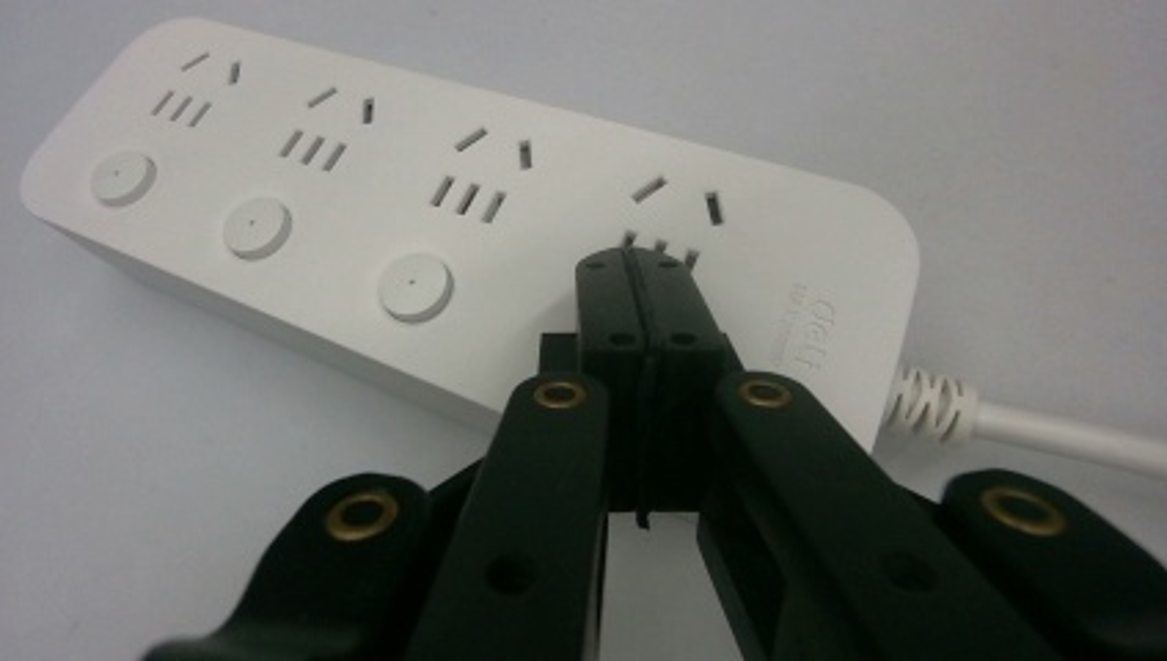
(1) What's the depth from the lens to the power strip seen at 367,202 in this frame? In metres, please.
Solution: 0.132 m
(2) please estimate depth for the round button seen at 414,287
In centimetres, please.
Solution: 11.9 cm
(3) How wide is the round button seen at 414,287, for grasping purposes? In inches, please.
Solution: 0.6 in
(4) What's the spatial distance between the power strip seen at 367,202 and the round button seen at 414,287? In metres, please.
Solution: 0.028 m
